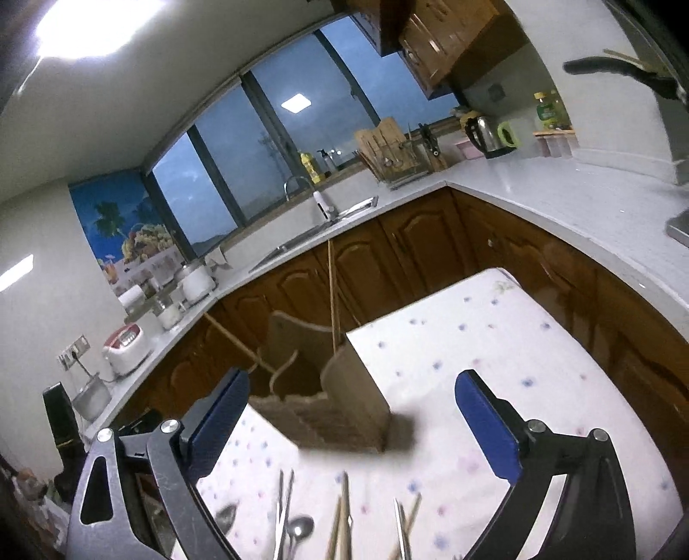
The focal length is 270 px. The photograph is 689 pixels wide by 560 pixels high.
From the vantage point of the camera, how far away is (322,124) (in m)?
1.56

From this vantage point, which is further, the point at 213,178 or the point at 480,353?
the point at 213,178

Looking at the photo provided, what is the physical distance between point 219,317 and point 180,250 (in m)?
1.03

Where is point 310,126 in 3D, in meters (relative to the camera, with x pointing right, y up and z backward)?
(-0.261, 1.159, -1.576)

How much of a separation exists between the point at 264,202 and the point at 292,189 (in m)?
0.25

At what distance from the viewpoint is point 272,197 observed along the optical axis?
1.81m

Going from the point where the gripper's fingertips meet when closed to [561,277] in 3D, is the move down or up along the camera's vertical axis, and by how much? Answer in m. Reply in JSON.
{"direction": "up", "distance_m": 0.064}

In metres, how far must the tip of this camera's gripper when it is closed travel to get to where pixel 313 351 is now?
0.17

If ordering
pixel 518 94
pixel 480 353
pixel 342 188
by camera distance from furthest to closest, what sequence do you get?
pixel 342 188
pixel 518 94
pixel 480 353

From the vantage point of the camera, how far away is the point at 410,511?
0.599ft

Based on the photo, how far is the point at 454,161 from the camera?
135.2 centimetres

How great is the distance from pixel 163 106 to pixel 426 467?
89.28 inches

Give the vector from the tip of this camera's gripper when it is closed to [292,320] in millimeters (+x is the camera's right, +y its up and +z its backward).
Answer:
(-61, 7, -152)

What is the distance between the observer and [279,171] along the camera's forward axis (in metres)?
1.73

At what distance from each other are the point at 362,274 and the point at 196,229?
1613mm

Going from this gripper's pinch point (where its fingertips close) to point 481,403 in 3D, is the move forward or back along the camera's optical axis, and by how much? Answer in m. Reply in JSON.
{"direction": "back", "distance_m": 0.050}

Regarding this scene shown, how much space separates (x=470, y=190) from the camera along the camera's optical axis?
27.27 inches

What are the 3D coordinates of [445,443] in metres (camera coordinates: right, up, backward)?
(0.102, -0.158, -0.233)

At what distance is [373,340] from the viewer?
464 millimetres

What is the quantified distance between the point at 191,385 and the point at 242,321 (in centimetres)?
51.8

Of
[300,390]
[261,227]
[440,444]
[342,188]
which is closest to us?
[440,444]

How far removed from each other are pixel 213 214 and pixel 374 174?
1.35 m

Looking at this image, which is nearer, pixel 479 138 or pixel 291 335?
pixel 291 335

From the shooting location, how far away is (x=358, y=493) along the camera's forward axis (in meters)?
0.23

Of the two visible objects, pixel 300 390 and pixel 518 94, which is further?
pixel 518 94

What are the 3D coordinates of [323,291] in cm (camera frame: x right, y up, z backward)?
(-12.3, 0.8, -132.5)

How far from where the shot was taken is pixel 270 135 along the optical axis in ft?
5.29
